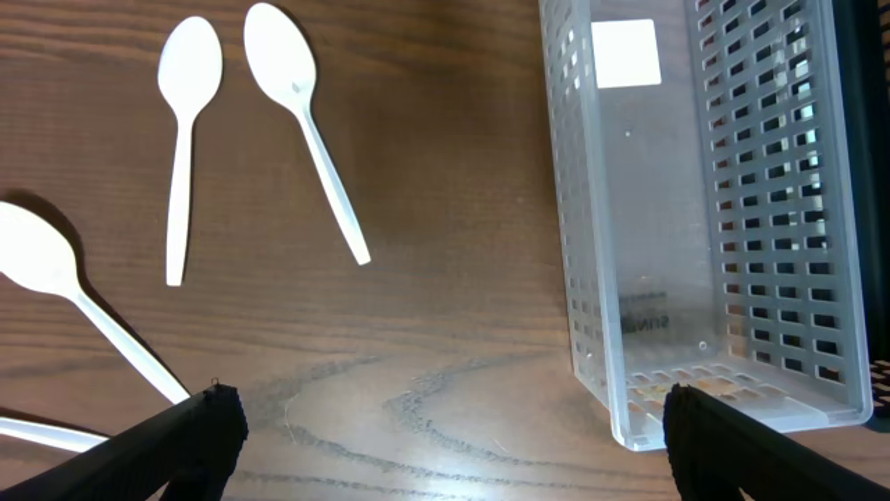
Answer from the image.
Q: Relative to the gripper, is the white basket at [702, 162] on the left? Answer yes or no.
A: no
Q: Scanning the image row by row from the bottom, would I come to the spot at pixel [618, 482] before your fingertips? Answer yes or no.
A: yes
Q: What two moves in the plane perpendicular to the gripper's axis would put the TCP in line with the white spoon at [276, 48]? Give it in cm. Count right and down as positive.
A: (-10.9, -6.3)
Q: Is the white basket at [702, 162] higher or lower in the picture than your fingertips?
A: higher
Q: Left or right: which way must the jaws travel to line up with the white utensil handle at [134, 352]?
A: left
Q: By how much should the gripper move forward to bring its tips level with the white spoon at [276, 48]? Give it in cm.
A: 24.1
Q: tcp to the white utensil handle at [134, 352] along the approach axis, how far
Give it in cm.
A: 14.9
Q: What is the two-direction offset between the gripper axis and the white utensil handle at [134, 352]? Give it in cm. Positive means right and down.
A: (-19.4, 10.5)
